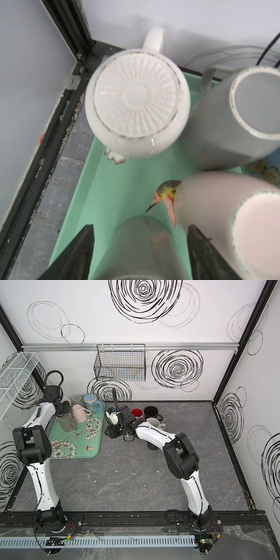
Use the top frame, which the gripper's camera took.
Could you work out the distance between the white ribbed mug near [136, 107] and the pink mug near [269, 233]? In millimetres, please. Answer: 115 millimetres.
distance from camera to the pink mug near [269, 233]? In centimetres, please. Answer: 9.2 centimetres.
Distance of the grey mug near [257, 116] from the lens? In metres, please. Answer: 0.107 metres.
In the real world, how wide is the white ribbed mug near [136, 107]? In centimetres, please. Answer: 8.7 centimetres.
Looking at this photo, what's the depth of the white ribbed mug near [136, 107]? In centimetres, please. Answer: 12.7 centimetres.
